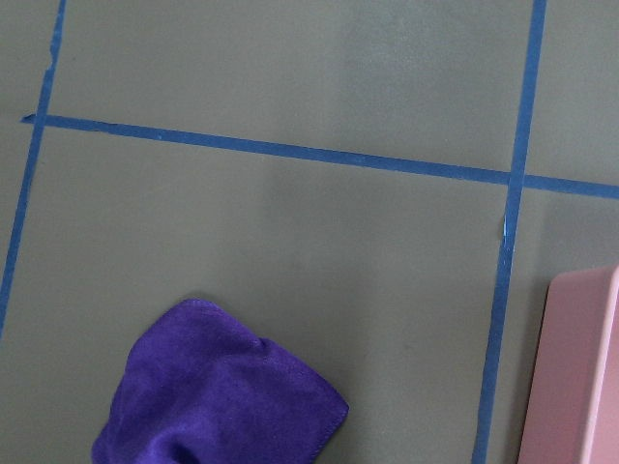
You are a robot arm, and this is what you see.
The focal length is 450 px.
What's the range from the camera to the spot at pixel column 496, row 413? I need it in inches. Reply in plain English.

In camera coordinates, the spot at pixel column 496, row 413 has a depth of 13.1 inches.

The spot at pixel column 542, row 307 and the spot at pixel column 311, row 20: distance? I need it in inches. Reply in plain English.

The direct distance between the spot at pixel column 542, row 307 and the spot at pixel column 311, row 20 works out to 11.5 inches.

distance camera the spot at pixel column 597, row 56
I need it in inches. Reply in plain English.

The camera sees the spot at pixel column 597, row 56 at a depth of 13.5 inches.

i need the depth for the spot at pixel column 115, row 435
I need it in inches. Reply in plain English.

Looking through the camera, the spot at pixel column 115, row 435 is about 13.0 inches away.

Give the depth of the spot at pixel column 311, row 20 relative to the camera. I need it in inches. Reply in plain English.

The spot at pixel column 311, row 20 appears at a camera distance of 14.6 inches.

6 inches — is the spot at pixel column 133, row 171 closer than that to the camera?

No.

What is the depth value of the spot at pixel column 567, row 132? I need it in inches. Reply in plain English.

The spot at pixel column 567, row 132 has a depth from the camera of 13.4 inches.

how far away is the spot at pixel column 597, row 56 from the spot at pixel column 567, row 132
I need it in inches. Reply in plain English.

Measured in 3D, the distance from the spot at pixel column 567, row 132 to the spot at pixel column 597, row 56 is 2.5 inches.

